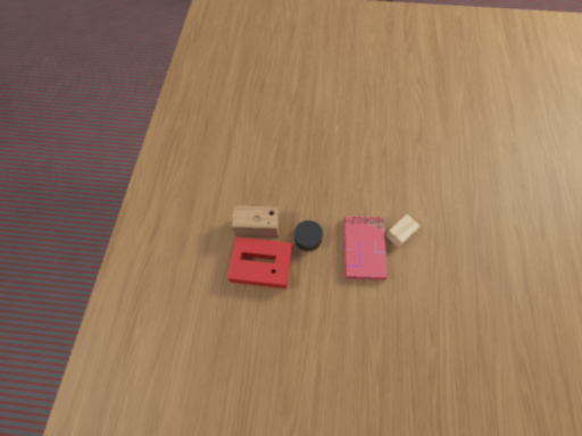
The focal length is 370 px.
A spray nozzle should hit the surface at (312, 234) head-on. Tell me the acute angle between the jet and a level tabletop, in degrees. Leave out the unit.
90
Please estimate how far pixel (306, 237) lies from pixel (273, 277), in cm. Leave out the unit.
9
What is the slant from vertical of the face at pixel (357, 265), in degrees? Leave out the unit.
90
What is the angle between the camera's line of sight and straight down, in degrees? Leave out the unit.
25
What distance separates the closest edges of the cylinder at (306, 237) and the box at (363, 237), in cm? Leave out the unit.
4
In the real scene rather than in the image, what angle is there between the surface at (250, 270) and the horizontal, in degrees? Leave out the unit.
0
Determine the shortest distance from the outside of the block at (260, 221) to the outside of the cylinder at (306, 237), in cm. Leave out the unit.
3
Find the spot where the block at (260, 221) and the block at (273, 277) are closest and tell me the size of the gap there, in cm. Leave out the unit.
1
